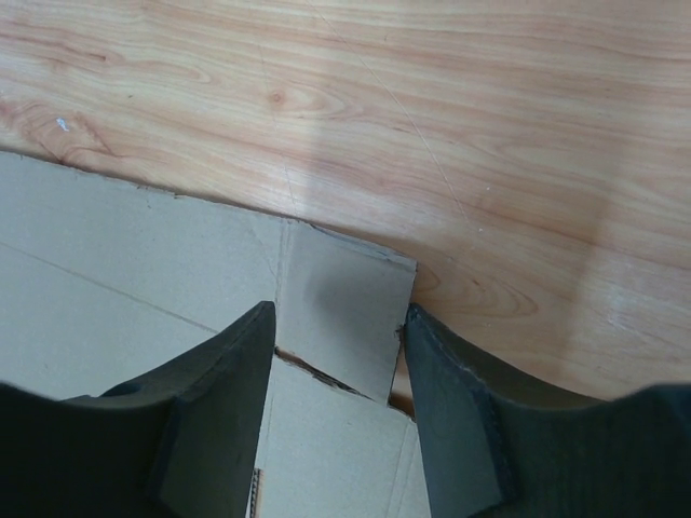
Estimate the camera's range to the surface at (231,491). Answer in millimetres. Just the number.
89
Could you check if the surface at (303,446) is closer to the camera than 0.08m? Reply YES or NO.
NO
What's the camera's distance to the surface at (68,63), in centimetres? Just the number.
21.2
